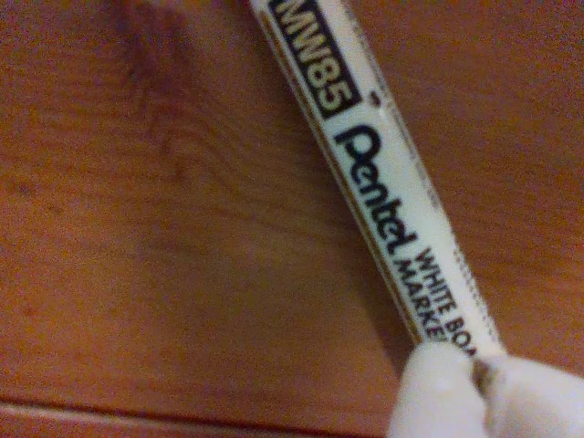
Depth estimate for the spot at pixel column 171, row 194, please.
8 cm.
